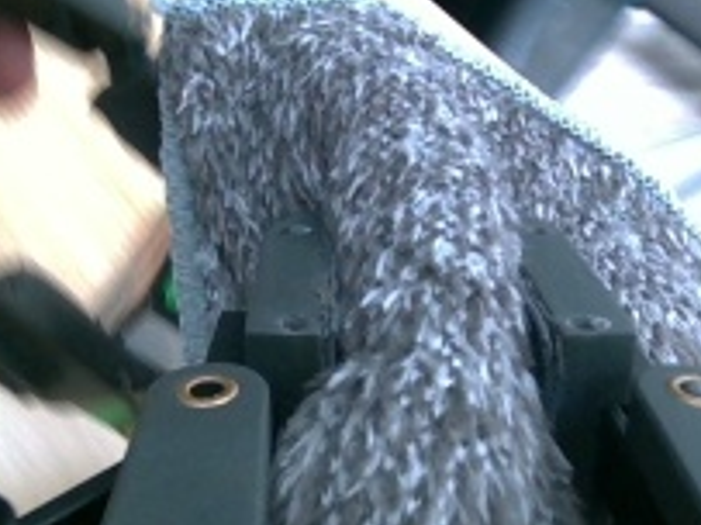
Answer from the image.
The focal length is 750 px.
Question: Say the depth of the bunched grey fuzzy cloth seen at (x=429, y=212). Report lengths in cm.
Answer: It's about 8.7 cm away.

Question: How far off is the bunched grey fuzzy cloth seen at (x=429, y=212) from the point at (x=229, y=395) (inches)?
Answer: Looks like 1.3 in.

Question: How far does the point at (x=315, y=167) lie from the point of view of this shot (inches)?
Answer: Somewhere near 4.2 in.

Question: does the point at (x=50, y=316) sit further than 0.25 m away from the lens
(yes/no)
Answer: No

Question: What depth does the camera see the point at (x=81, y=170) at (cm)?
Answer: 31.0 cm or so.

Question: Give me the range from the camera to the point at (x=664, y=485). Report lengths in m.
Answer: 0.064 m from the camera.

